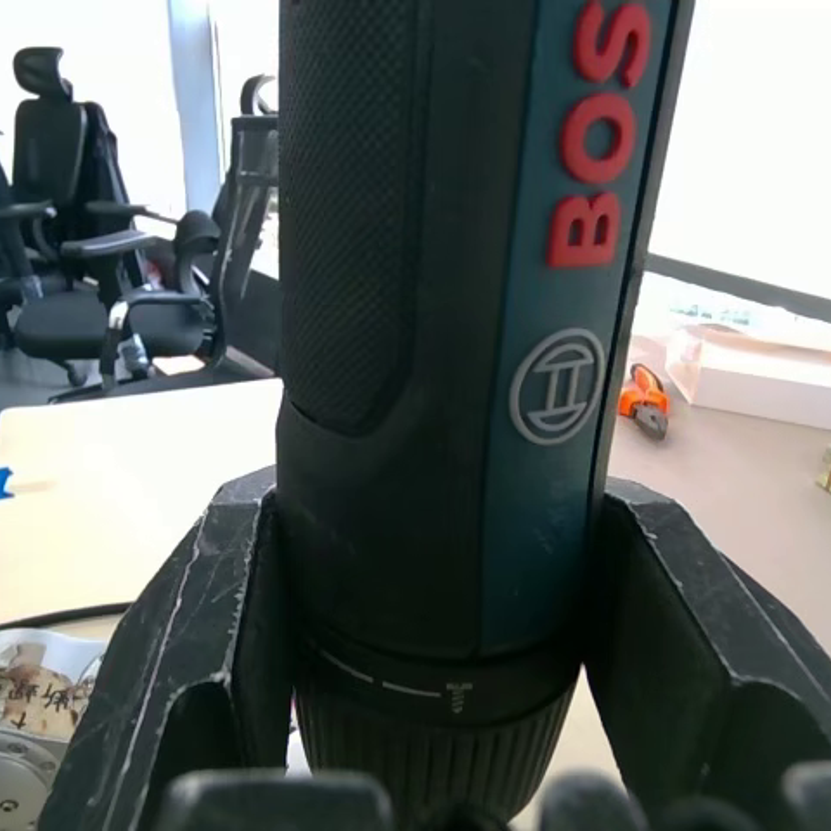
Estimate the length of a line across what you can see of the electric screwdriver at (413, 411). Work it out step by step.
True size ≈ 3.3 cm
Opposite edges: (282, 410), (612, 413)
Size in the image = √((612 - 282)² + (413 - 410)²) = 330 px
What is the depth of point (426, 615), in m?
0.069
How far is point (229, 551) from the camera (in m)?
0.070
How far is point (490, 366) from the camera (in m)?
0.059
